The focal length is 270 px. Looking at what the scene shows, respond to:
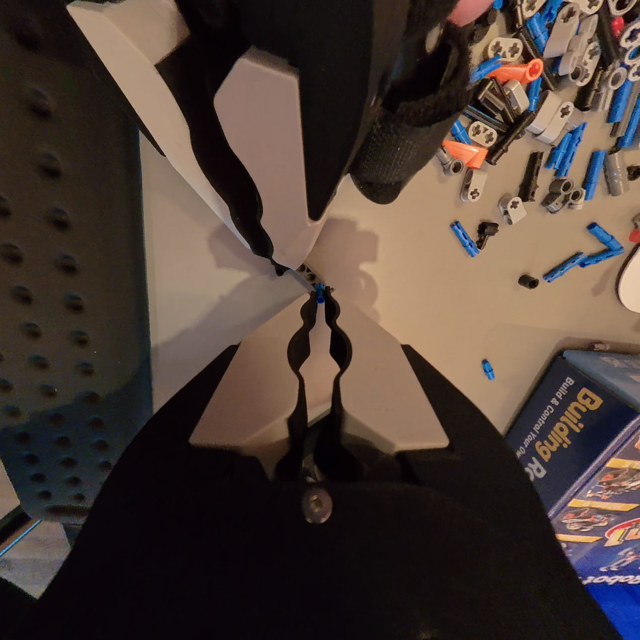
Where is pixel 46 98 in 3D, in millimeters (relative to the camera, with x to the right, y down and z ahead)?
(-107, -87, 105)

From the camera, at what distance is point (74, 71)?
0.10 metres

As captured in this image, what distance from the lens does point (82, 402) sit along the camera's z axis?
170 mm

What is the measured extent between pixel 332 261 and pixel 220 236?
6.5 cm

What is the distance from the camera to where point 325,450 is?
20.4 cm

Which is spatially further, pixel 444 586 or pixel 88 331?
pixel 88 331

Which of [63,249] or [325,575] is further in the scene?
[63,249]

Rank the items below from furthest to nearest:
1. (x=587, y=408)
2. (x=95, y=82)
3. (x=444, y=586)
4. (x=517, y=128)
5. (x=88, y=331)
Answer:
1. (x=587, y=408)
2. (x=88, y=331)
3. (x=517, y=128)
4. (x=95, y=82)
5. (x=444, y=586)

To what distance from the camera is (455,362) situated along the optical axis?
199mm

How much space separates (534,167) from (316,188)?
0.14 metres

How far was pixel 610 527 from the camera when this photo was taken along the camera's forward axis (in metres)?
0.20

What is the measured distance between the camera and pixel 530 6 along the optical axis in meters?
0.12

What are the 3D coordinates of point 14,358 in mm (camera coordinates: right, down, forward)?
(-174, 22, 153)

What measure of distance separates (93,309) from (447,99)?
0.586 ft

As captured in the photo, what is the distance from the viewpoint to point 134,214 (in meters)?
0.14

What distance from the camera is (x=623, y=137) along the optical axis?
13.7 centimetres

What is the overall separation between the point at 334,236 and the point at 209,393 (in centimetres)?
11.2

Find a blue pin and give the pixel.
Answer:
(320,292)
